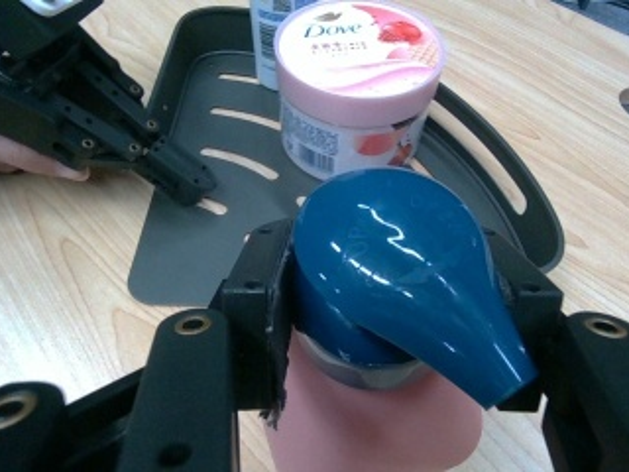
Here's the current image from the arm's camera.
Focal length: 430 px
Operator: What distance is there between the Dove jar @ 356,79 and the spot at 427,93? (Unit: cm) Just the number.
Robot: 3.9
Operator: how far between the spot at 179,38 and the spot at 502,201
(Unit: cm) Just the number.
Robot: 24.3
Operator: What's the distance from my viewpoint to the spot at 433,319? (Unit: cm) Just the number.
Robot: 7.2
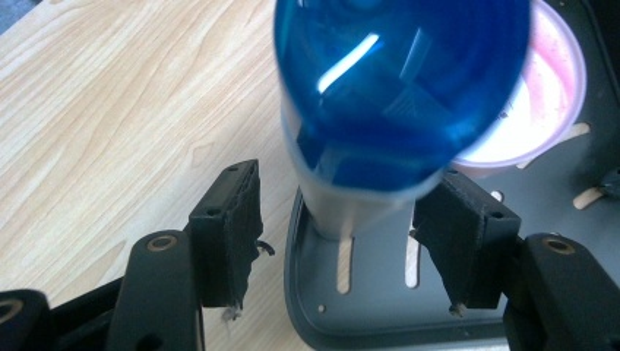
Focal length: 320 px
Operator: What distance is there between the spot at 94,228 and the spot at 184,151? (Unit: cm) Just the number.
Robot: 7.6
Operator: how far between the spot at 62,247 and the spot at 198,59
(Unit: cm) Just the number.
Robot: 15.6
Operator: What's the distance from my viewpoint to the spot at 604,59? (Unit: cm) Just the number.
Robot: 21.1
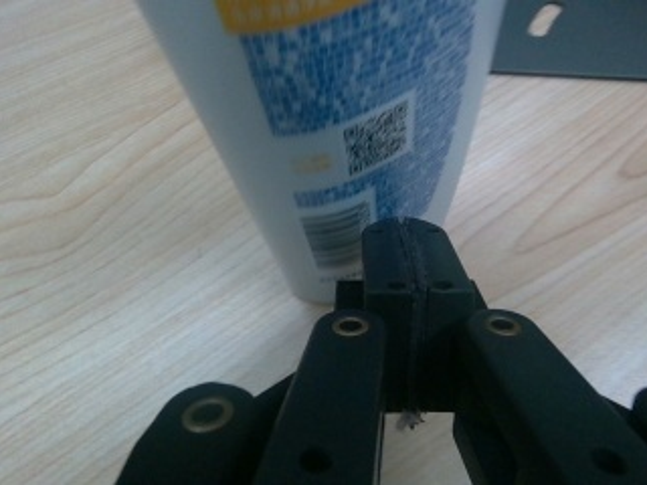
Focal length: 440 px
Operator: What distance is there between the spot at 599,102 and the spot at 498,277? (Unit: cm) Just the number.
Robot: 8.6
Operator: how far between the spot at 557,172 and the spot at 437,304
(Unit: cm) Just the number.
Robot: 10.0
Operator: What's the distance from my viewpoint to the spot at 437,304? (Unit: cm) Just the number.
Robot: 7.6
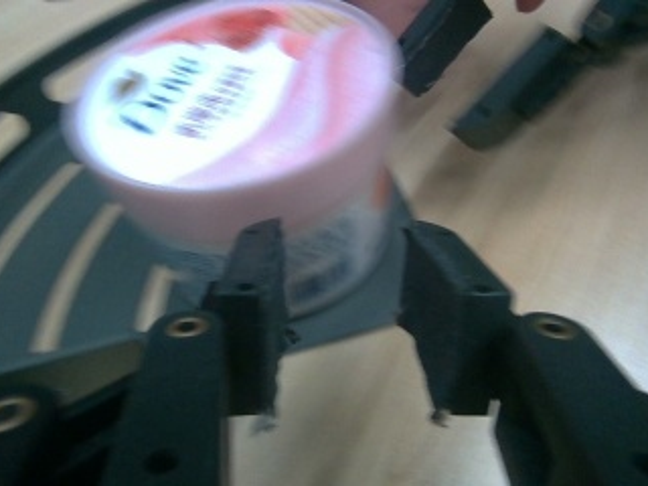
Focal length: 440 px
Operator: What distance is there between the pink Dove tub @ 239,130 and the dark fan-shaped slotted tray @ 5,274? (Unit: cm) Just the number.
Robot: 13.8
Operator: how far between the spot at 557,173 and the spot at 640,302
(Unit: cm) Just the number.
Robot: 6.3
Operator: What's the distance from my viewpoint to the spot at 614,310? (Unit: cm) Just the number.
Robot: 15.2
